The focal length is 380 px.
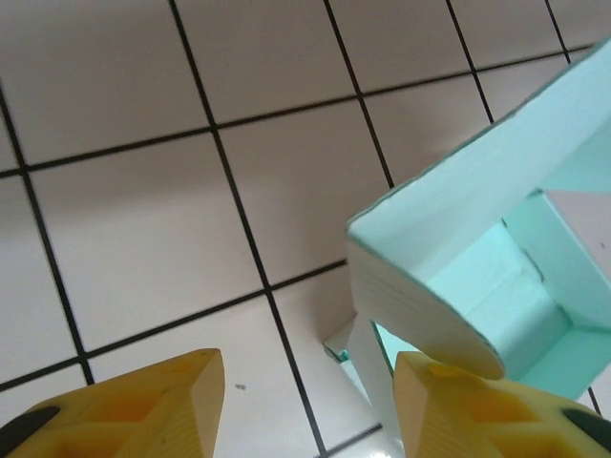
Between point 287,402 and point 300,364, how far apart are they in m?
0.022

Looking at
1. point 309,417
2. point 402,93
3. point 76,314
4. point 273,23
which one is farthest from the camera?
point 402,93

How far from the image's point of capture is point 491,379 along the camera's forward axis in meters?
0.074

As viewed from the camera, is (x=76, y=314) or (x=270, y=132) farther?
(x=270, y=132)

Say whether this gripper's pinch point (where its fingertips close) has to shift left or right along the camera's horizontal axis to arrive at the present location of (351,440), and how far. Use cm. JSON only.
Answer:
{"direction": "right", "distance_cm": 2.7}

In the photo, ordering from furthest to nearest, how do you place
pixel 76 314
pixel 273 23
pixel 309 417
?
pixel 273 23 > pixel 309 417 > pixel 76 314

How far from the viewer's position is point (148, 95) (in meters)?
0.214

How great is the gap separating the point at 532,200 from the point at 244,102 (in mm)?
191

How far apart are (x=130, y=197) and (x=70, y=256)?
0.042m

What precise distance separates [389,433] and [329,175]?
0.525 feet

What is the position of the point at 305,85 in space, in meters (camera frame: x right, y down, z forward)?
(0.001, -0.094, 0.242)

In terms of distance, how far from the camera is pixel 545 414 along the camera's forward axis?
6.3 cm

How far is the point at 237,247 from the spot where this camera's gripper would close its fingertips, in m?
0.131

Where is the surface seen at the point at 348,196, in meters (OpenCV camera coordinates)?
(0.029, -0.022, 0.240)

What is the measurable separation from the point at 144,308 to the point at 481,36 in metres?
0.306

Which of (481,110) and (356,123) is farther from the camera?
(481,110)

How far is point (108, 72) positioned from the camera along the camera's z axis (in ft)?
0.687

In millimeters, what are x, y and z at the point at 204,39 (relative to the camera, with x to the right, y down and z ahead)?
(-60, -116, 227)

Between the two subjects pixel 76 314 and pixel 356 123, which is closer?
pixel 76 314

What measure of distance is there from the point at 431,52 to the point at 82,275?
27.0cm

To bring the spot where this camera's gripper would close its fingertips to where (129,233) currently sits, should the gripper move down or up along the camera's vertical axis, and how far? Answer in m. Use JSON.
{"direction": "up", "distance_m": 0.033}

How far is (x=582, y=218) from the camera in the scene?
0.961ft

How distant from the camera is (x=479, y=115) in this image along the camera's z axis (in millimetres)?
278

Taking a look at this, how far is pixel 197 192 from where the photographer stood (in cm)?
21.4

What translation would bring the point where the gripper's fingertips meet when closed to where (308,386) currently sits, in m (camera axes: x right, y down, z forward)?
(0.002, 0.056, 0.124)

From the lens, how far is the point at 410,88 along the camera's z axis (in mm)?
264

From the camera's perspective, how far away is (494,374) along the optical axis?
7.2 centimetres
